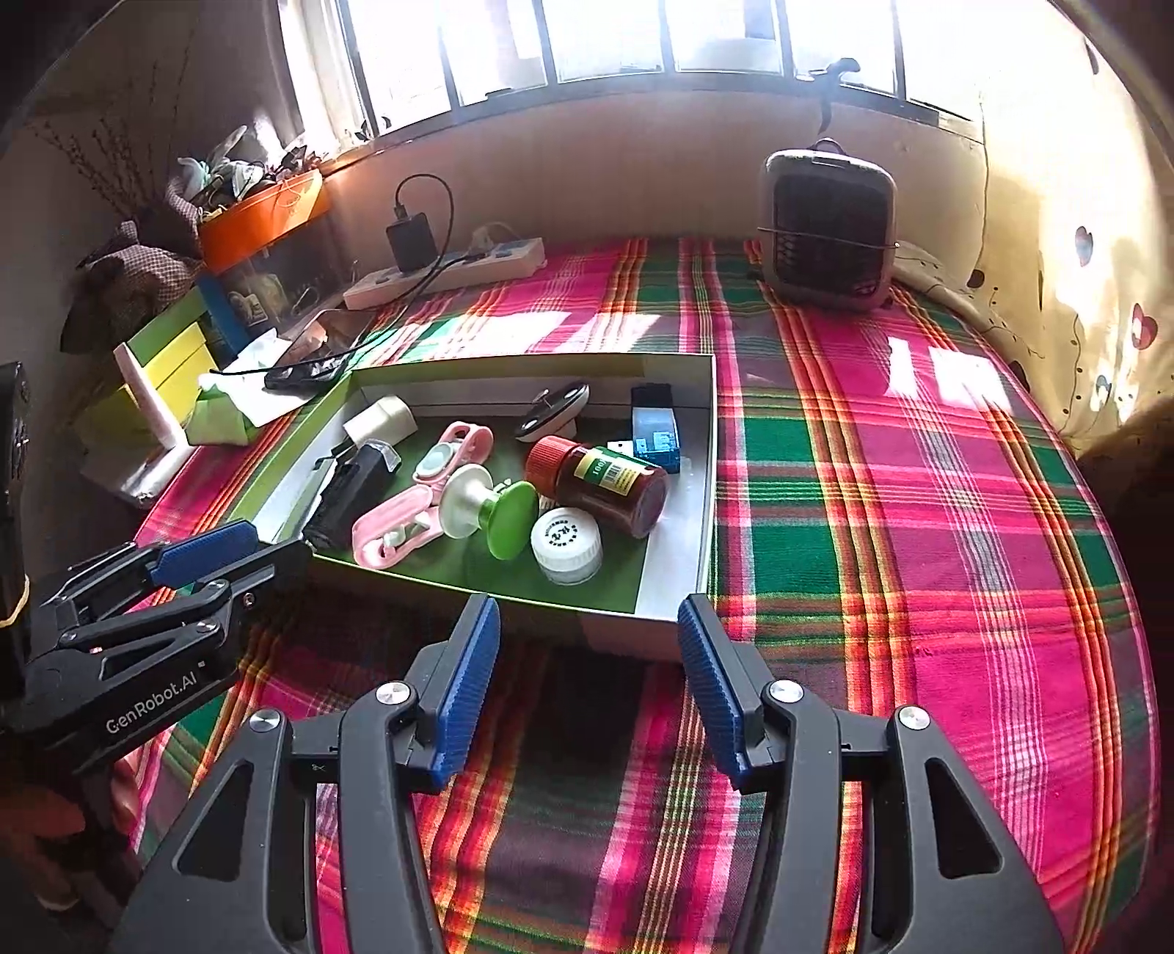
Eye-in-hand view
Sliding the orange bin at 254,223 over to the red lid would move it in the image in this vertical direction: down.
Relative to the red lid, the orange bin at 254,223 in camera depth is farther.
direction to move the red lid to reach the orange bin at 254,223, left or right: left
